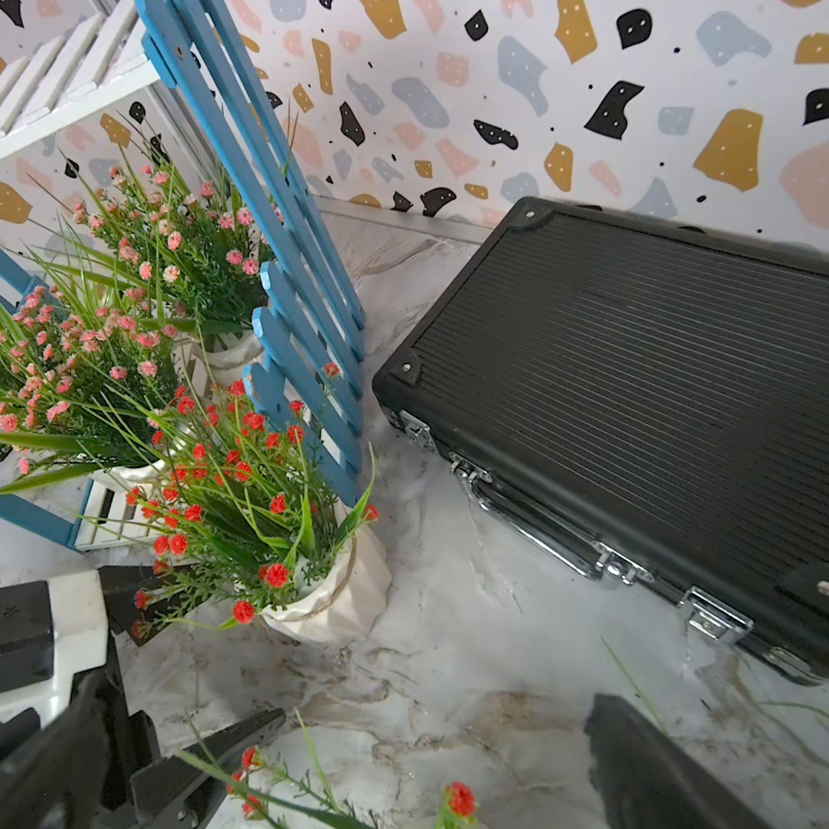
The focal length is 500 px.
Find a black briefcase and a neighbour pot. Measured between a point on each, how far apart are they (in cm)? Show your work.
Black briefcase: at (716, 411), depth ≈ 27.3 cm
Neighbour pot: at (332, 617), depth ≈ 30.6 cm
Difference across the image ≈ 24.2 cm
Depth difference = 30.6 - 27.3 = 3.3 cm
Distance = √(difference across the image² + depth difference²) = √(24.2² + 3.3²) = 24.4 cm
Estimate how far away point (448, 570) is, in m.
0.349
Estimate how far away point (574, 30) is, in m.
0.340
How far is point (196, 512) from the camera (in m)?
0.240
